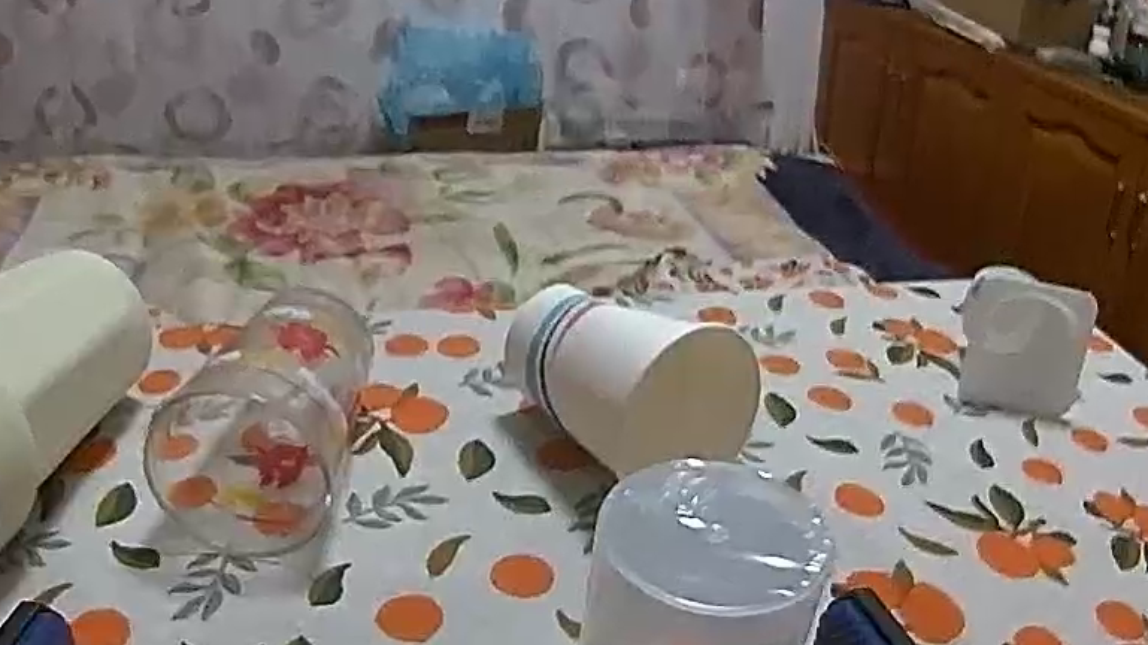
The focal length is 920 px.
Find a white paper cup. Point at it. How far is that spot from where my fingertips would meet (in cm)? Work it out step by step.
Where the fingertips would meet: at (446, 587), depth ≈ 13.1 cm
White paper cup: at (636, 385), depth ≈ 29.8 cm
Ahead = object depth - fingertip depth = 29.8 - 13.1 = 16.7 cm
Right of the fingertips ≈ 6.2 cm
Down from the fingertips ≈ -2.2 cm
Distance = √(ahead² + right² + down²) = √(16.7² + 6.2² + (-2.2)²) = 17.9 cm
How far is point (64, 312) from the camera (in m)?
0.329
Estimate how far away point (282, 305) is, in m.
0.350
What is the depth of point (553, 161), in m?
1.543
